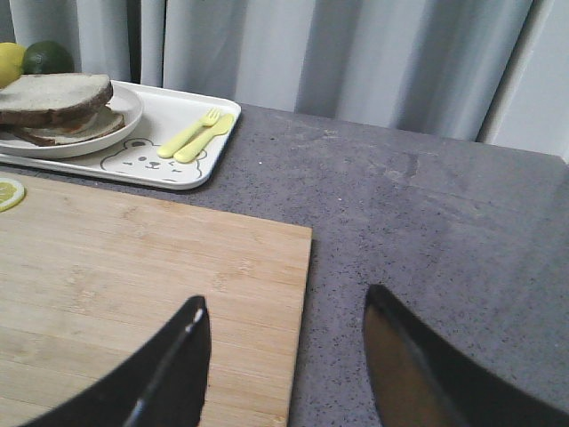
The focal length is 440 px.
Input: If the photo were rotated 360 degrees, which side would the wooden cutting board @ (100, 264) end up on, right or left?
Output: Left
Input: Which sideways direction, left or right, would bring the gripper nearer to the lemon @ (14, 196) as the camera sees it?
Output: Left
